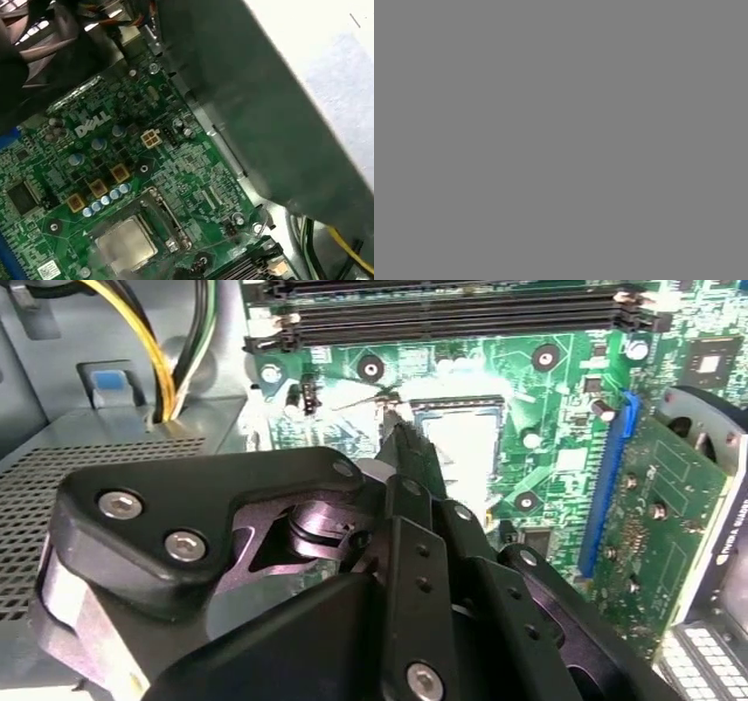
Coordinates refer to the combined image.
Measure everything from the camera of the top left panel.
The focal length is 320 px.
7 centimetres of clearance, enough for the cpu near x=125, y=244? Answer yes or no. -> yes
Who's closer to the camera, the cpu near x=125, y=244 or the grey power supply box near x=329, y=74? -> the grey power supply box
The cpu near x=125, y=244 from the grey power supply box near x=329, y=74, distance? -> approximately 17.3 centimetres
